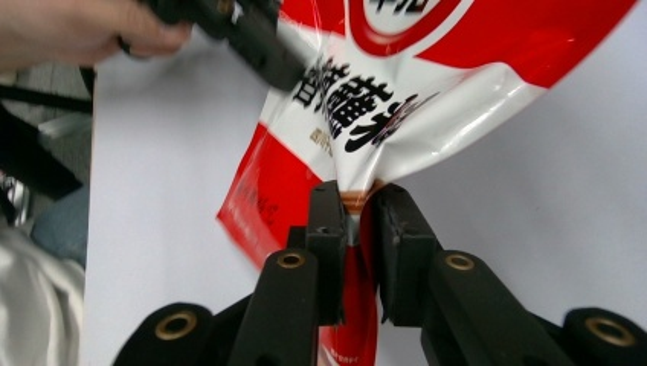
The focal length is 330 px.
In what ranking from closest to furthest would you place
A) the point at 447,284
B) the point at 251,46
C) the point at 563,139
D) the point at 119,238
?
the point at 447,284
the point at 251,46
the point at 563,139
the point at 119,238

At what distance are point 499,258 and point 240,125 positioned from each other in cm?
18.4

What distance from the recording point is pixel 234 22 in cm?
16.1

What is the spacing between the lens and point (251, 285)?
18.9 centimetres

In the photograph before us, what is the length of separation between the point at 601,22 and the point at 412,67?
41mm

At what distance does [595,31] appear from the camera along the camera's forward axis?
0.067 meters

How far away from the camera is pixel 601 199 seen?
17.3 centimetres

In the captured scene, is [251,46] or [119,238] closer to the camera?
[251,46]

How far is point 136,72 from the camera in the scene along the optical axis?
28.4cm

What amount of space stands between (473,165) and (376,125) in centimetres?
12.3

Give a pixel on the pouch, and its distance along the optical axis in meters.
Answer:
(458,69), 0.086 meters

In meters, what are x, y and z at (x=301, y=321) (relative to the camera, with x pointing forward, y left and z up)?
(0.052, 0.003, -0.022)

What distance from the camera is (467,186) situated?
7.41 inches

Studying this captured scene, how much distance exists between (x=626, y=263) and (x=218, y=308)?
0.687 ft

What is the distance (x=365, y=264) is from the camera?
0.279ft

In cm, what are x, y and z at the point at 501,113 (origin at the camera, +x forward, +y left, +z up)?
(7.3, -3.9, 1.5)

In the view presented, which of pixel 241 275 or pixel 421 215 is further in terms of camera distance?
pixel 241 275

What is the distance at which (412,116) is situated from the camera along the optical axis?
8.3 centimetres
